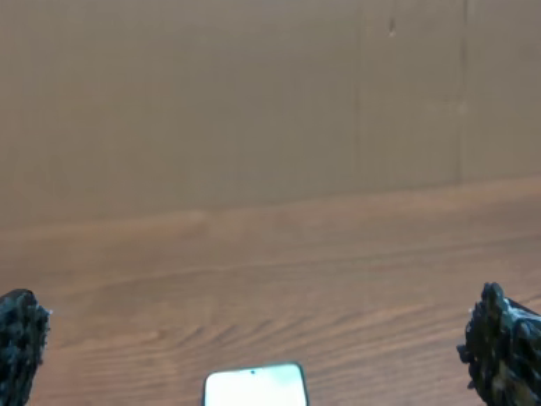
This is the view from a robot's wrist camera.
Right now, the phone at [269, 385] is 276 millimetres from the gripper tips.
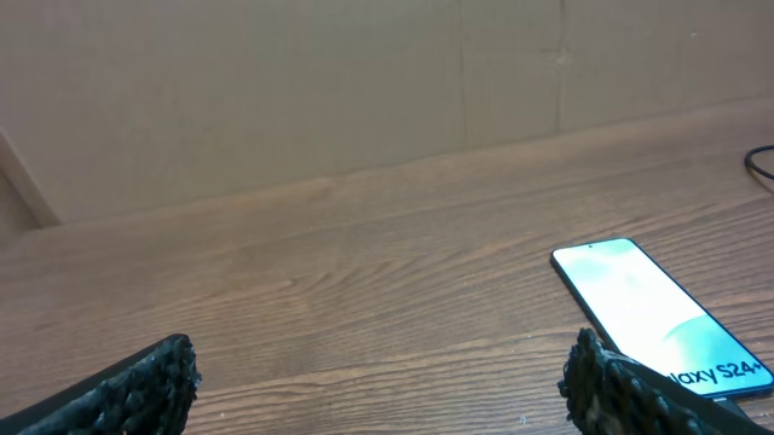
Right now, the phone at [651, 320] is 268 millimetres from the gripper tips.
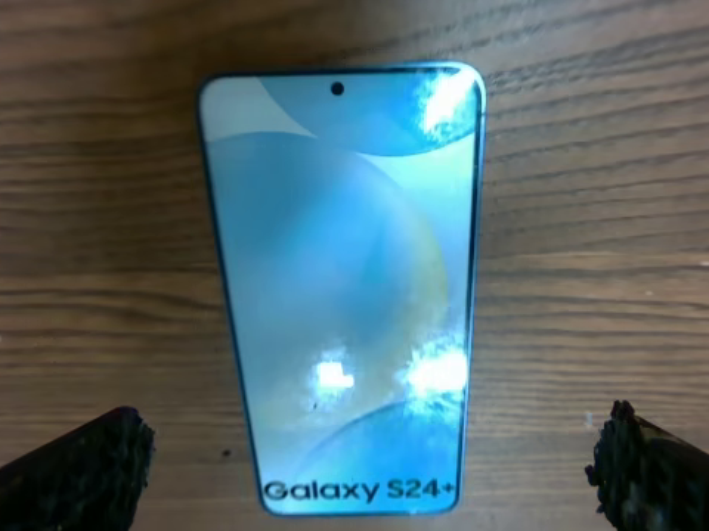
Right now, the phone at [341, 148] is 74 millimetres from the gripper tips.
